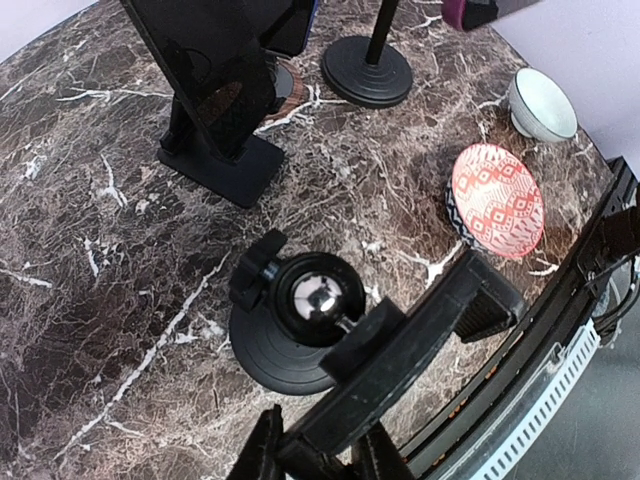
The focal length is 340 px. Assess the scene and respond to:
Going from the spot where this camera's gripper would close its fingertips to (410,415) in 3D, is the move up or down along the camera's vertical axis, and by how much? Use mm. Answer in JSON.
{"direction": "down", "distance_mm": 108}

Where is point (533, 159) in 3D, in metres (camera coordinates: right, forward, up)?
(0.299, 0.389, 0.111)

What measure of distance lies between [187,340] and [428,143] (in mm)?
323

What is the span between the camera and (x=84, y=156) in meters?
0.304

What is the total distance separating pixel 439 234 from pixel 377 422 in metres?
0.285

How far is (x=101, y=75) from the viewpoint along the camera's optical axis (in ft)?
1.089

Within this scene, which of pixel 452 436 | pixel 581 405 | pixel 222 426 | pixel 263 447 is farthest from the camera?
pixel 581 405

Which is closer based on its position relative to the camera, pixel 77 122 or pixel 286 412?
pixel 286 412

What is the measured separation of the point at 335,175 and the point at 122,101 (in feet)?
0.840

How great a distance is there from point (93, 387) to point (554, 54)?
828mm

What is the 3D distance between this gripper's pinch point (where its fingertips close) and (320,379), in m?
0.190

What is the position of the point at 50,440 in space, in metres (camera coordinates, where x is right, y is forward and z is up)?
(-0.253, 0.225, -0.193)

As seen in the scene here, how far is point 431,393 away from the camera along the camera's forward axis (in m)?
0.292

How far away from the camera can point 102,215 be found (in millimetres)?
292

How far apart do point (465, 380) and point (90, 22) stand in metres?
0.658

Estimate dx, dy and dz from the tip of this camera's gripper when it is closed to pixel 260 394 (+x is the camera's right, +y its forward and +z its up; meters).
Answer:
(-0.047, 0.180, -0.077)

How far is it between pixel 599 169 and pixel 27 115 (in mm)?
833

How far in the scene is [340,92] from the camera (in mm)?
358

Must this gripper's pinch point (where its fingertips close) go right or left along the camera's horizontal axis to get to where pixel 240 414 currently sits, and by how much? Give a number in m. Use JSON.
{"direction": "left", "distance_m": 0.064}

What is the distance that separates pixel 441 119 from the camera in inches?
14.89

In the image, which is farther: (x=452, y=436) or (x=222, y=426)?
(x=452, y=436)

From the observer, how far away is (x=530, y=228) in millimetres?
305

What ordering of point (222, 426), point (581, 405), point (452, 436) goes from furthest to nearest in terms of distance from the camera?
point (581, 405) > point (452, 436) > point (222, 426)

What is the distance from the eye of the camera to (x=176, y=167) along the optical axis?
12.20 inches

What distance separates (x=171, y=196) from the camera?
1.007 feet

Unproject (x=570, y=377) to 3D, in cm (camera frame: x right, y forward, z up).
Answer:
(31.5, 31.3, -16.5)

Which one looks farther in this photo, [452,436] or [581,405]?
[581,405]
